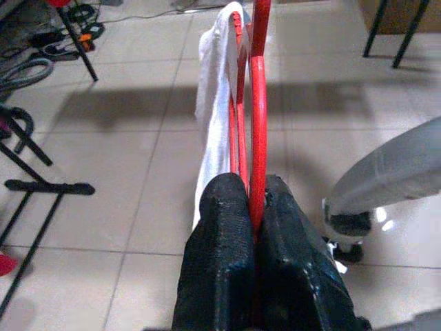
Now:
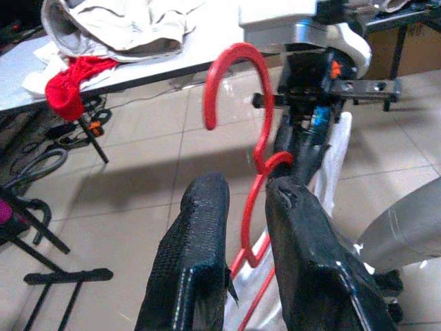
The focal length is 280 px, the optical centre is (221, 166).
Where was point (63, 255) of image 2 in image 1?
[45, 166]
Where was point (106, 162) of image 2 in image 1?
[95, 80]
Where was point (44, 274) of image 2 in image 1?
[25, 182]
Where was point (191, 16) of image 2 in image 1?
out of view
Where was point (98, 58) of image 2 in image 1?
out of view
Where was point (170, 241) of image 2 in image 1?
on the gripper
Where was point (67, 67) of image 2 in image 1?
out of view
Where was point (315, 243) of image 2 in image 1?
on the gripper
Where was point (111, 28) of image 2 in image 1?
out of view
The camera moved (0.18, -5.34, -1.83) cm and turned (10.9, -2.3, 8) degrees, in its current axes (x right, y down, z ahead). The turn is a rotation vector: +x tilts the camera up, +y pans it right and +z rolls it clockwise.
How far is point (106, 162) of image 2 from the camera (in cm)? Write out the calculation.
In image 1: (95, 80)
Lens distortion: small
Corrected for the turn = (95, 80) rotated by (-10.9, 2.3, -8) degrees = (106, 153)
Shift in y = 153 - 162 = -9 px, too small to triangulate
Estimated depth ≈ 155.9 cm
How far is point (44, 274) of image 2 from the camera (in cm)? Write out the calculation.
In image 1: (25, 182)
Lens distortion: small
Corrected for the turn = (25, 182) rotated by (-10.9, 2.3, -8) degrees = (42, 262)
Shift in y = 262 - 274 = -12 px
Pixels from centre = 262 - 166 = 96 px
Depth = (focal length × move down - pixels from centre × move ahead) / shift = (280 × (-5.34) - 96 × (-1.83)) / (-12) = (-1495.2 - (-175.68)) / (-12) = -1319.52 / (-12) = 110.0 cm
